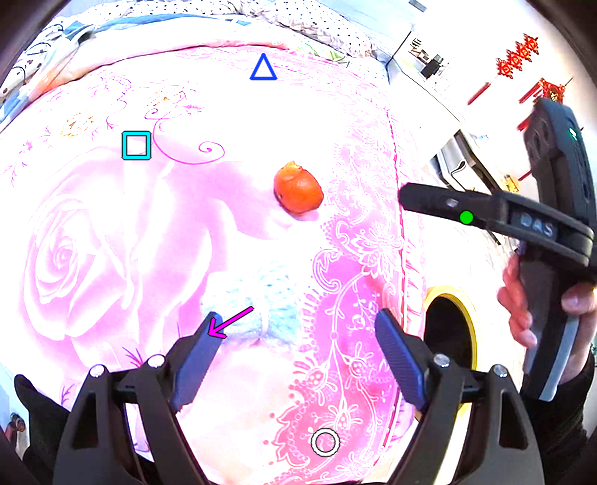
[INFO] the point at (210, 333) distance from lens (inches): 4.0
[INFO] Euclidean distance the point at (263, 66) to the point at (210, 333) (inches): 22.1
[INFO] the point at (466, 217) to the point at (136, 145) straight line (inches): 12.4
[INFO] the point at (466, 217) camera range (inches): 4.0
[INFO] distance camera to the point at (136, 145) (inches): 7.6
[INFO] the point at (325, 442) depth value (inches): 5.3
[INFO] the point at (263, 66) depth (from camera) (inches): 15.6
